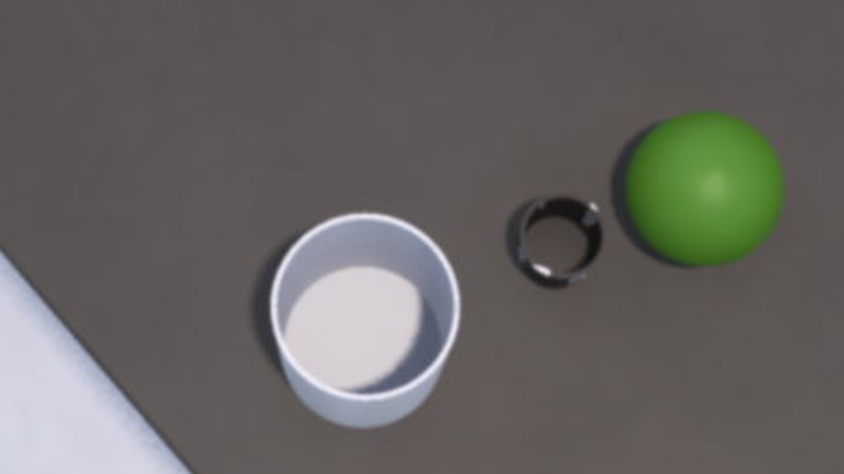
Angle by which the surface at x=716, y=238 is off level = 53 deg
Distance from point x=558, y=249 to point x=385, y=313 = 69 millimetres
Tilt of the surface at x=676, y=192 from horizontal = 35 deg
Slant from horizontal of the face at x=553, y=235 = 0 deg
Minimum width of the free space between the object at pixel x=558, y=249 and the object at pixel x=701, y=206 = 11 millimetres
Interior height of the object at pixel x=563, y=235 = 27 millimetres
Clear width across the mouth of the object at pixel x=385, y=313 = 59 millimetres
